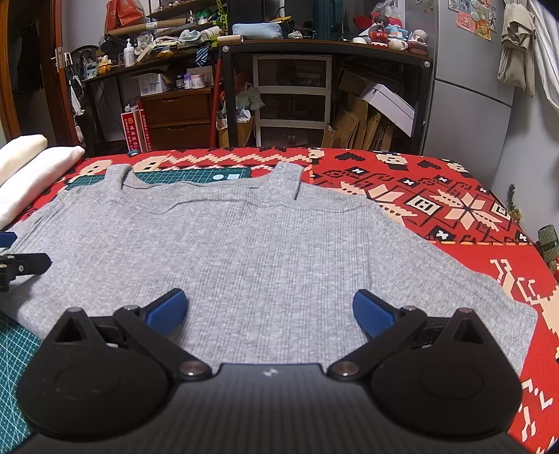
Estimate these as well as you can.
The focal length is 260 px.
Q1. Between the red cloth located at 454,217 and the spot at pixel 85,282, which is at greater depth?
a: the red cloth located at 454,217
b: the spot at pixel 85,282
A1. a

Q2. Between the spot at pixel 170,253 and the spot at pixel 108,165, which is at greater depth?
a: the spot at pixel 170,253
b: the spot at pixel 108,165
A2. b

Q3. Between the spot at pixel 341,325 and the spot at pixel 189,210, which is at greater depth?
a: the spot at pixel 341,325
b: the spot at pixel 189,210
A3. b

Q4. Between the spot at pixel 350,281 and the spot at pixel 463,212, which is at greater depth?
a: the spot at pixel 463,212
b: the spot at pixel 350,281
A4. a

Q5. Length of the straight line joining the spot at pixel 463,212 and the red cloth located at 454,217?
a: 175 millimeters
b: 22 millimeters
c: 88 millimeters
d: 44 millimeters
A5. b

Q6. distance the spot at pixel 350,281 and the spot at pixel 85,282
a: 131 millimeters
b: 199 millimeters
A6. b

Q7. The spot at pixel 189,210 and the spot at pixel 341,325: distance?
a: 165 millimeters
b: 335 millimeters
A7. a

